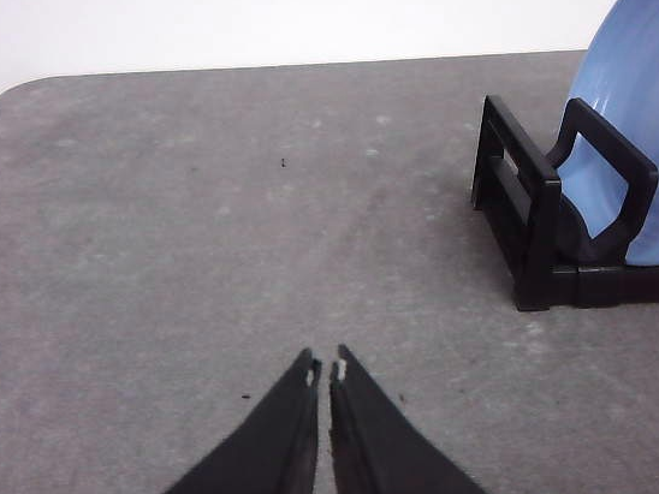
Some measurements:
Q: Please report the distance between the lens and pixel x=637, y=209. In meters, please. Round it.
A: 0.28 m
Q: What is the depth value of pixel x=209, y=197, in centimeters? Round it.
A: 42 cm
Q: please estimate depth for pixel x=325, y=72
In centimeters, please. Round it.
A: 66 cm
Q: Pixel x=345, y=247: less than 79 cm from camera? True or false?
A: True
